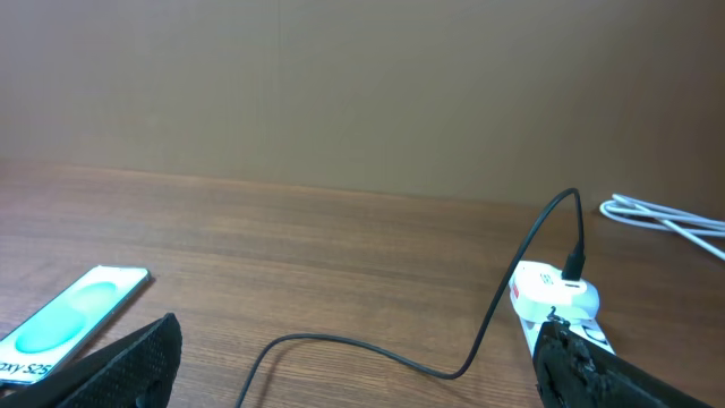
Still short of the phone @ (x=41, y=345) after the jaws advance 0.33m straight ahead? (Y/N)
N
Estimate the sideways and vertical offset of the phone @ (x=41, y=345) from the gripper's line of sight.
Shift it 0.269m to the left and 0.165m down.
